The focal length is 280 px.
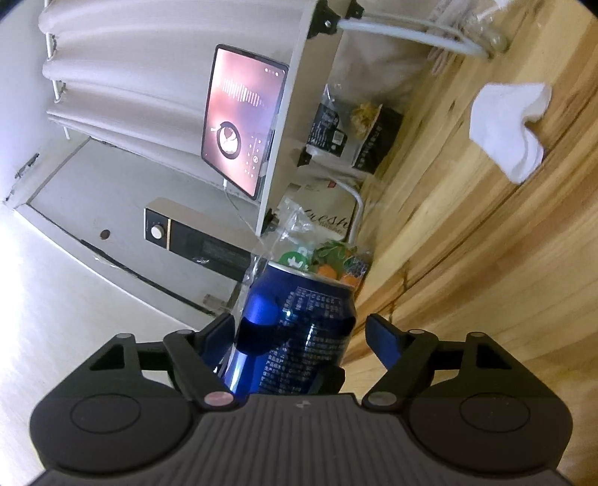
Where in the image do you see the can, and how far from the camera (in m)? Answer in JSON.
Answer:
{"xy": [299, 333], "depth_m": 0.115}

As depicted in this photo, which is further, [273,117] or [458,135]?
[273,117]

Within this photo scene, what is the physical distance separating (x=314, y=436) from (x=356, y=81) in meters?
0.74

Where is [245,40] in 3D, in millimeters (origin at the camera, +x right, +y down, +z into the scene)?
(-145, -557, 554)

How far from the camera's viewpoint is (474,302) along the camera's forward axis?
0.15 meters

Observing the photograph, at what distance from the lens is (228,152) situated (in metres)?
0.47

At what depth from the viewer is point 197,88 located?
2.314ft

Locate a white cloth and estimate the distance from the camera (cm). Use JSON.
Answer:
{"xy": [512, 127], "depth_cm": 13.9}

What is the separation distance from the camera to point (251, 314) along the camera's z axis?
122 mm

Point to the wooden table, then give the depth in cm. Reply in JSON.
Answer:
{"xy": [467, 243], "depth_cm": 18.6}

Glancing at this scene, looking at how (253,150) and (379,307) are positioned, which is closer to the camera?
(379,307)

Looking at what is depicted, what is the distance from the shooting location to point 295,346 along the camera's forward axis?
0.12m

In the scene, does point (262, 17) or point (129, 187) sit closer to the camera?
point (262, 17)

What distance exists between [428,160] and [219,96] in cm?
35.4

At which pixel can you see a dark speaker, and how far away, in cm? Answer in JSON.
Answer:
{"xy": [194, 239], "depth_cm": 69.7}

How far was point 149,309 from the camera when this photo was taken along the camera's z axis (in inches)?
29.87

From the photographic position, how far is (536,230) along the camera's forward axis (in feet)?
0.37

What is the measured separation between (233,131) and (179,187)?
66.9 centimetres

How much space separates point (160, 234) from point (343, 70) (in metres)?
0.65

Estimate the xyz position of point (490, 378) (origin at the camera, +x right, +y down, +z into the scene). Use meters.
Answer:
(0.050, 0.033, 0.056)

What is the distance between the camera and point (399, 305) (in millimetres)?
270
